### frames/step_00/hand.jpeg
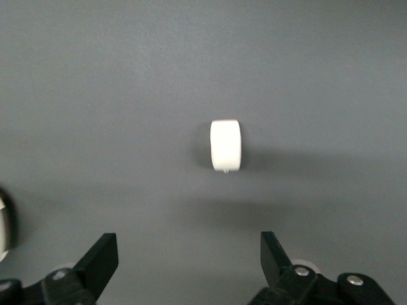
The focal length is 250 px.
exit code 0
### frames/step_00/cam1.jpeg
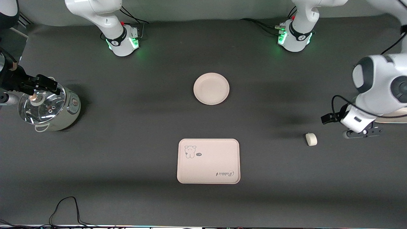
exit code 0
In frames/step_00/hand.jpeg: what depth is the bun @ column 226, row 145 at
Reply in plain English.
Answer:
The depth of the bun @ column 226, row 145 is 29.7 centimetres.
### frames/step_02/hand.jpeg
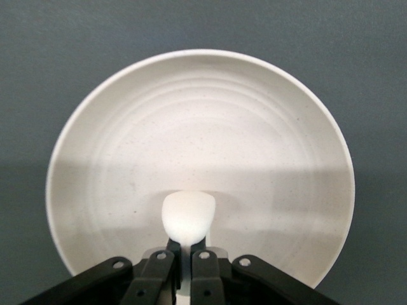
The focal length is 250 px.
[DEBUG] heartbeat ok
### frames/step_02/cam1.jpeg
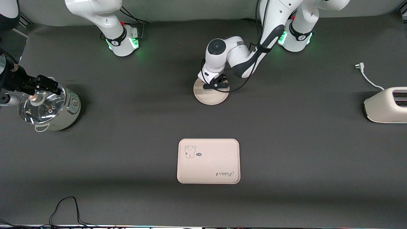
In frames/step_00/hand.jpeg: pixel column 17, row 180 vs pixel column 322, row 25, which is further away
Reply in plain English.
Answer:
Given pixel column 17, row 180 and pixel column 322, row 25, the farther one from the lens is pixel column 17, row 180.
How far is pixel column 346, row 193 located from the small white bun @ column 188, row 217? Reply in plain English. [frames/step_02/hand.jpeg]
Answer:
The segment joining pixel column 346, row 193 and the small white bun @ column 188, row 217 has a length of 10.5 centimetres.
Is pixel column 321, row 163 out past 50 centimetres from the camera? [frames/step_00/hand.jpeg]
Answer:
no
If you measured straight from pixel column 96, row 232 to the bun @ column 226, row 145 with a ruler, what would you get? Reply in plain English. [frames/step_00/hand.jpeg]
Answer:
Measured point to point, pixel column 96, row 232 and the bun @ column 226, row 145 are 24.0 centimetres apart.
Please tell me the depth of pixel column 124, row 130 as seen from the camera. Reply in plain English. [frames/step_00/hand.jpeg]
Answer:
The z-distance from the camera to pixel column 124, row 130 is 33.4 centimetres.
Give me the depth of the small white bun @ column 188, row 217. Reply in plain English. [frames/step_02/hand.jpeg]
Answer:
The range from the camera to the small white bun @ column 188, row 217 is 15.0 centimetres.
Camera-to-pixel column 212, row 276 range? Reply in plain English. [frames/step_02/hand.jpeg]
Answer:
Pixel column 212, row 276 lies at roughly 9.8 centimetres from the camera.
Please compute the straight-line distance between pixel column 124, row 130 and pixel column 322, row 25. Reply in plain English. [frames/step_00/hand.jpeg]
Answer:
As the crow flies, pixel column 124, row 130 to pixel column 322, row 25 is 28.0 centimetres.
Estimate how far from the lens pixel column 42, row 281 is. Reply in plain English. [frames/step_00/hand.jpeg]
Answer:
The distance from the camera to pixel column 42, row 281 comes out to 10.4 centimetres.
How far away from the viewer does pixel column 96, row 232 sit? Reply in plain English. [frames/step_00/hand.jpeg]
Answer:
The range from the camera to pixel column 96, row 232 is 37.0 centimetres.
